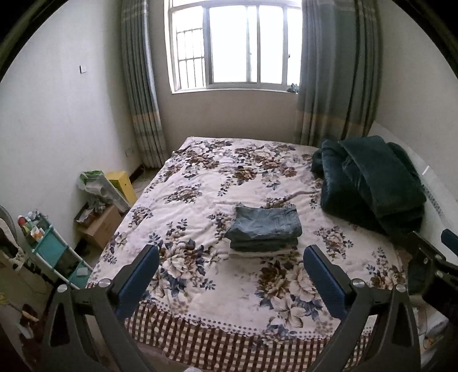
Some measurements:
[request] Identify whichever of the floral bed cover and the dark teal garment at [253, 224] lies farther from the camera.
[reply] the dark teal garment
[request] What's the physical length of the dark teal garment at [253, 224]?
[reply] approximately 294 millimeters
